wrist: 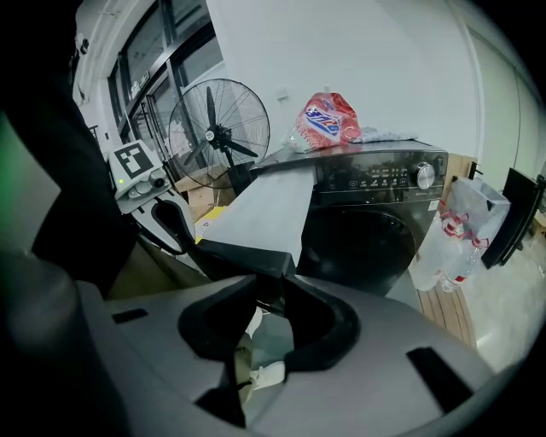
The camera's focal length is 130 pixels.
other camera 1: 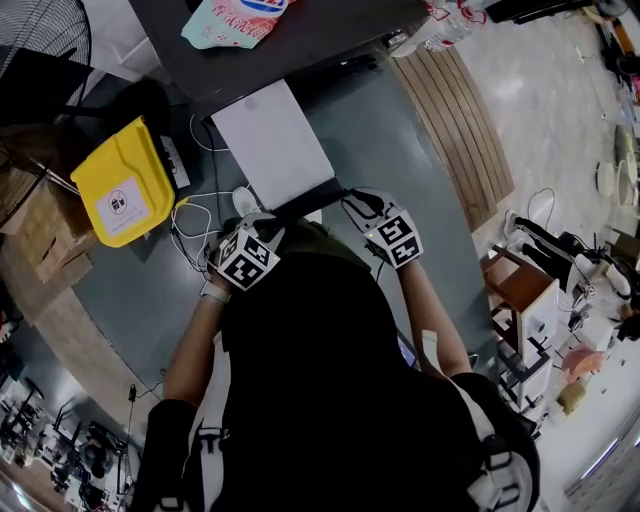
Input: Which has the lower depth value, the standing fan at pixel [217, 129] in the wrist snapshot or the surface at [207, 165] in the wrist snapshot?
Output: standing fan at pixel [217, 129] in the wrist snapshot
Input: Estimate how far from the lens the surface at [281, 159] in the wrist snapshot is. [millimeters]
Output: 388
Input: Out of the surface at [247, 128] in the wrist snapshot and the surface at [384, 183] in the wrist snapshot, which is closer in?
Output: surface at [384, 183] in the wrist snapshot
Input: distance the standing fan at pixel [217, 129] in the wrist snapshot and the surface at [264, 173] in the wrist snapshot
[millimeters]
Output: 688
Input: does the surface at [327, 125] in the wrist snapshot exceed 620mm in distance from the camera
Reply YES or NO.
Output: NO.
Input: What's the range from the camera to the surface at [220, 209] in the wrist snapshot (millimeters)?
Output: 960
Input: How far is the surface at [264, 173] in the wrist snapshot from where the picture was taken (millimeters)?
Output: 388
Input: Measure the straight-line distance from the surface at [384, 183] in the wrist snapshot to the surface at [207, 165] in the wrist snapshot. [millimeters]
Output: 1943
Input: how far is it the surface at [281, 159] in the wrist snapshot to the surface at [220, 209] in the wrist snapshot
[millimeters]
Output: 730
